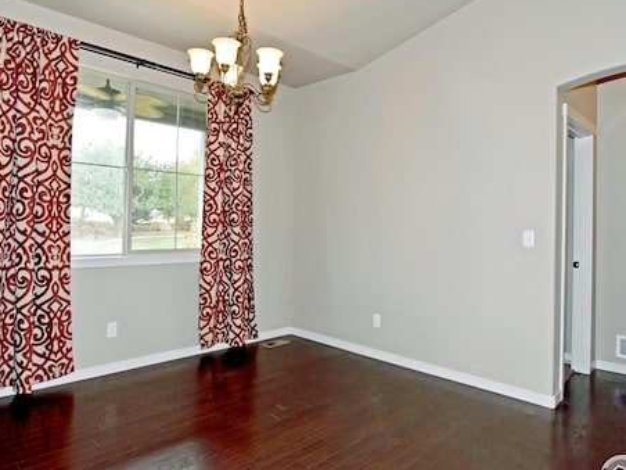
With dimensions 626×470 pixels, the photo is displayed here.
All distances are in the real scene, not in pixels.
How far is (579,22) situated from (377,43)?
5.40 ft

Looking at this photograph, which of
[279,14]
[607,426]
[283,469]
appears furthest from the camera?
[279,14]

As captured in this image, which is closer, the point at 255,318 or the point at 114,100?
the point at 114,100

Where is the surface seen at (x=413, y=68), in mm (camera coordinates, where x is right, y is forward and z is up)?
(920, 4001, 1520)

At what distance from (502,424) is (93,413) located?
2.67 metres

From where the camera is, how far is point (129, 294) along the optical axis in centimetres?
384

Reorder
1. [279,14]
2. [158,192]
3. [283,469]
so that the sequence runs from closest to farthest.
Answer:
[283,469] → [279,14] → [158,192]

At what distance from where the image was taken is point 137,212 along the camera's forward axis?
392 cm

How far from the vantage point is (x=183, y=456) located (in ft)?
8.05

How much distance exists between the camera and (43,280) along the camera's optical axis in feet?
10.5

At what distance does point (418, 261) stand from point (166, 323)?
2359mm

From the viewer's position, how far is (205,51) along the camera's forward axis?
99.1 inches

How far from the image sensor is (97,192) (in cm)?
368

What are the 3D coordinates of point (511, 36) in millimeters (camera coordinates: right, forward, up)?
(1548, 3379, 1541)

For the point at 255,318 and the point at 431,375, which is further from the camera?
the point at 255,318

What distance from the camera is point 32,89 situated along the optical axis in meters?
3.14

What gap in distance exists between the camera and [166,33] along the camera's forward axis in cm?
368

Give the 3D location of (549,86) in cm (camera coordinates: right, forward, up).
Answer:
(173, 317, 108)

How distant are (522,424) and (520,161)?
186 centimetres

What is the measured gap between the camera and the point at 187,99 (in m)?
4.22

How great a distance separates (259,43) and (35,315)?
8.99 ft

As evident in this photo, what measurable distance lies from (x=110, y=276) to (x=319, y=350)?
82.2 inches

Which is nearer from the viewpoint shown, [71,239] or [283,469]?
[283,469]
